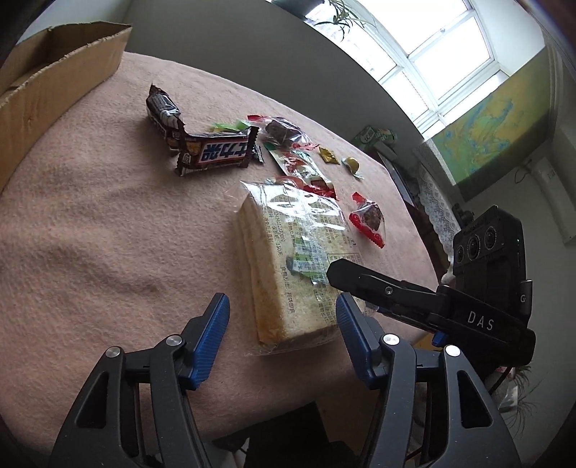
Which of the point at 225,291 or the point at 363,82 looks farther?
the point at 363,82

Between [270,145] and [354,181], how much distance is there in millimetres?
175

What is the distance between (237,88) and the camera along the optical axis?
0.29 meters

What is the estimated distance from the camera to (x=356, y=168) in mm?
368

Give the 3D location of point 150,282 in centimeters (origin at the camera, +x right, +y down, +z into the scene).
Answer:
(-7.4, 2.4, 10.6)

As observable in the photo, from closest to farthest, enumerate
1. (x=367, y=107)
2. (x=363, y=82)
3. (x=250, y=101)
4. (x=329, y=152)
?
(x=250, y=101)
(x=329, y=152)
(x=363, y=82)
(x=367, y=107)

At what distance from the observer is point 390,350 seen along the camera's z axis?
0.07m

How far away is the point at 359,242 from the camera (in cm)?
26.1

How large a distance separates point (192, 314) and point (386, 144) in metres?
1.07

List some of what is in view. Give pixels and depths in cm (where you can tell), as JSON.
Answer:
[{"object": "cardboard box", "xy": [54, 94]}, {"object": "wrapped bread slice pack", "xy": [292, 266], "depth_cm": 12.7}]

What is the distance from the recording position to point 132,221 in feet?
0.37

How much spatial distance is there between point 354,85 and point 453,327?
3.086 ft

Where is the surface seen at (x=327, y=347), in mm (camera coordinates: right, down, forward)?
(34, 84, 155)

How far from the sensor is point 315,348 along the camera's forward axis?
149mm

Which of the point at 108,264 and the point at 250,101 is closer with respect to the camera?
the point at 108,264

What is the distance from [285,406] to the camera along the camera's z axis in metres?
0.11

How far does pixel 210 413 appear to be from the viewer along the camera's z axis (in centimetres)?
8.6

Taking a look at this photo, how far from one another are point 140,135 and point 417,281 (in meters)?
0.42
